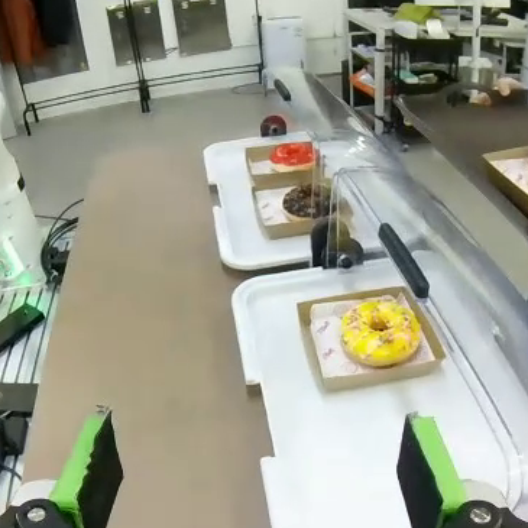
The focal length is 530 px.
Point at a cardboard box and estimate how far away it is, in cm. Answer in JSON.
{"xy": [405, 371], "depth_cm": 54.7}
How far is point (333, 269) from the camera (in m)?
0.69
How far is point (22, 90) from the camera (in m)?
3.76
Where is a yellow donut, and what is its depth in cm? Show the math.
Position in the image: (381, 331)
Endpoints: (342, 334), (420, 334)
Apparent size = 420 − 342 = 78 px
Physical size ≈ 9.0 cm
Distance from the camera = focal length × physical size / apparent size = 530 × 9.0 / 78 = 61.2 cm
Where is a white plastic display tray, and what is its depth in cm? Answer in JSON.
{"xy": [339, 517], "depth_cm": 43.7}
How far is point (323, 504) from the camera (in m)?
0.45
